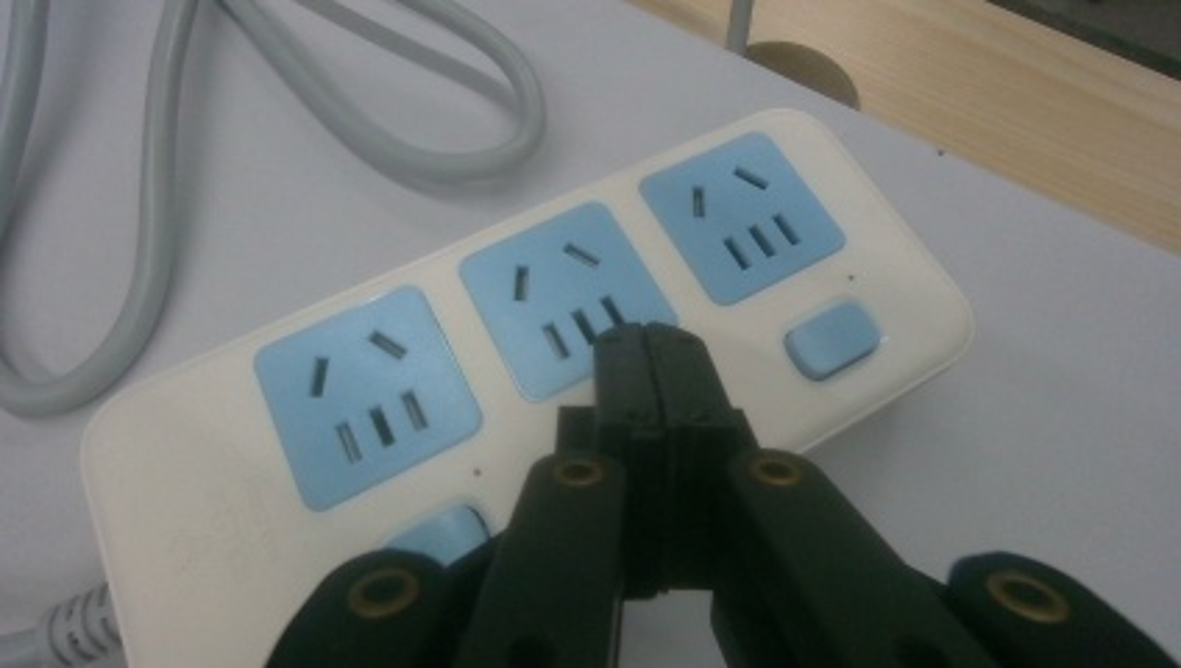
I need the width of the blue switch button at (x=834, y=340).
0.4 in
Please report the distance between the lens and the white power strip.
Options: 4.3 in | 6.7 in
4.3 in
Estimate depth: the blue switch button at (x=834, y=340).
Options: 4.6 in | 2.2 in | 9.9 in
4.6 in
